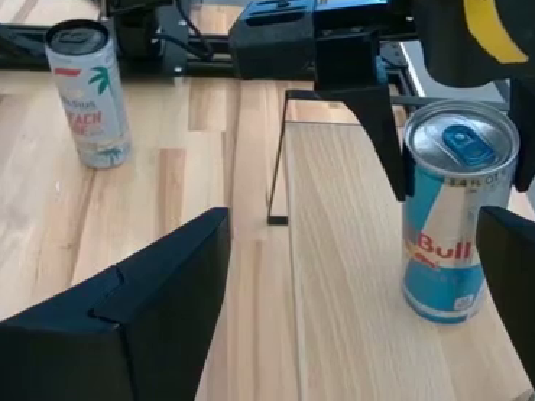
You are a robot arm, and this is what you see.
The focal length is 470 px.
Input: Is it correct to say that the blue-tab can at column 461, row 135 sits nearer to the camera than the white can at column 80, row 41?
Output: Yes.
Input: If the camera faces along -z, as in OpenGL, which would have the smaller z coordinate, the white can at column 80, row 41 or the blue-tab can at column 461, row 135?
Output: The white can.
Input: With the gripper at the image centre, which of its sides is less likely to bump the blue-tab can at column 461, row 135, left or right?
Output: Left.
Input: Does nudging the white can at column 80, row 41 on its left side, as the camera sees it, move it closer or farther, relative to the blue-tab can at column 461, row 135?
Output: Closer.
